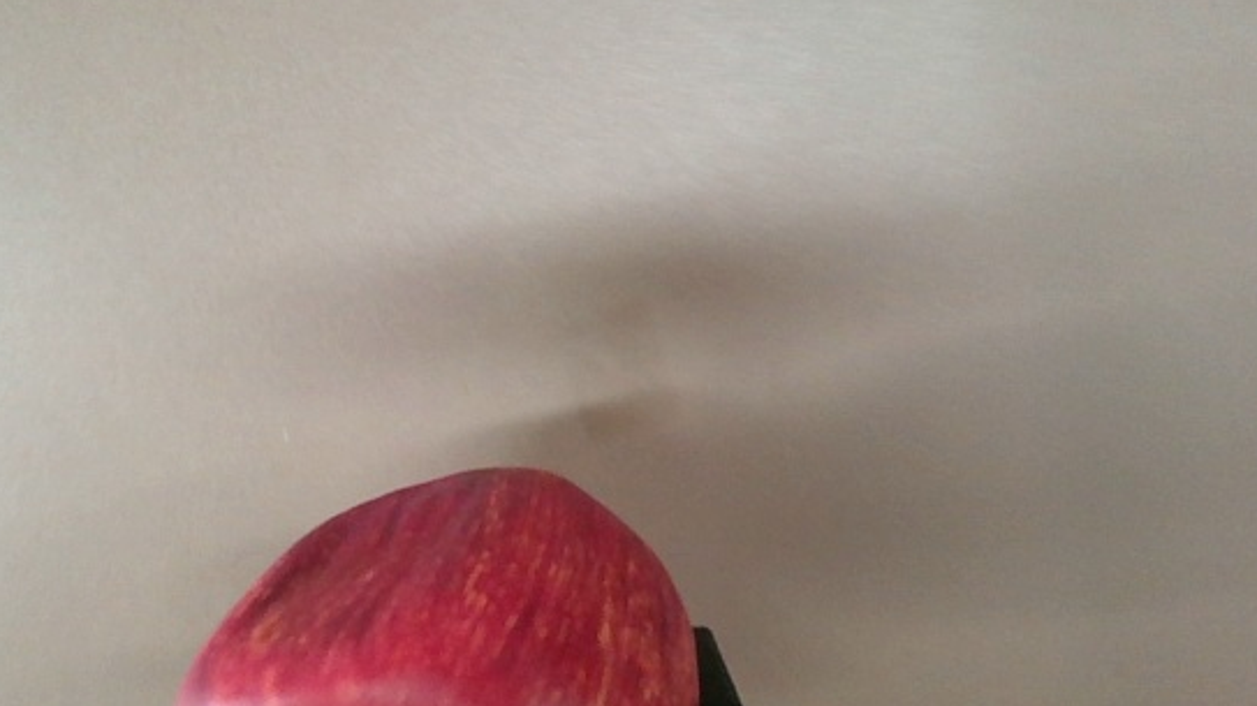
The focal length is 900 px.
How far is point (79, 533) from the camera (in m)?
0.24
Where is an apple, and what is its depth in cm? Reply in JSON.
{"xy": [445, 690], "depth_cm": 9.1}
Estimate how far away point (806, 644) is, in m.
0.22
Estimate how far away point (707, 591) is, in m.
0.22
